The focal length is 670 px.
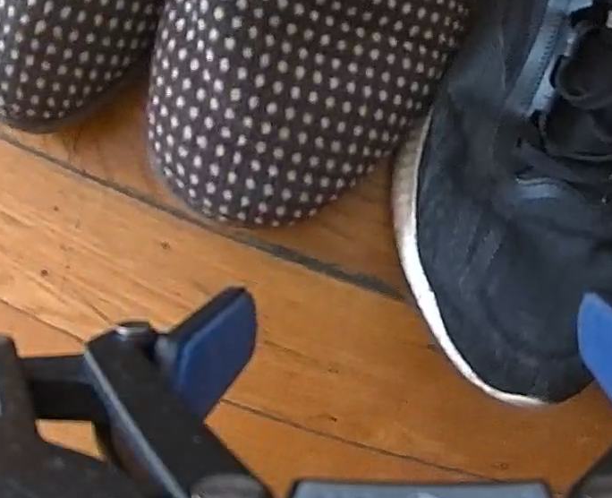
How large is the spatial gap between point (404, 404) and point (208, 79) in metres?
0.145

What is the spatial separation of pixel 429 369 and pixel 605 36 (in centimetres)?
14.4

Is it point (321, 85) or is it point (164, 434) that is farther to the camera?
point (321, 85)

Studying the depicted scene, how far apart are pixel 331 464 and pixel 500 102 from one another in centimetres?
15.5

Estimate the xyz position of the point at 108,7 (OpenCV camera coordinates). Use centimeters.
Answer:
(-7.0, -7.9, 20.9)

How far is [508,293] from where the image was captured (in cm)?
20.8

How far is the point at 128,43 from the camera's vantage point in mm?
223

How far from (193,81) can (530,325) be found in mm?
136

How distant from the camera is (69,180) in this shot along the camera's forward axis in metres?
0.255

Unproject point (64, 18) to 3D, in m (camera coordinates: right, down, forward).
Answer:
(-0.085, -0.074, 0.205)

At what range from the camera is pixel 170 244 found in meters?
0.256

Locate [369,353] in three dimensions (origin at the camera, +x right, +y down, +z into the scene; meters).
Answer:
(0.024, 0.041, 0.258)

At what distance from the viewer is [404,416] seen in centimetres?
25.9

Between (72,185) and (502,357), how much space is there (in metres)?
0.175

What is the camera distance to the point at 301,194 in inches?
9.04

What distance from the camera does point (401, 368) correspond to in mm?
259

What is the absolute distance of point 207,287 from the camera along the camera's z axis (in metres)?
0.256

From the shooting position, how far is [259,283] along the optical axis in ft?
0.842

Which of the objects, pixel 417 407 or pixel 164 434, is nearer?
pixel 164 434
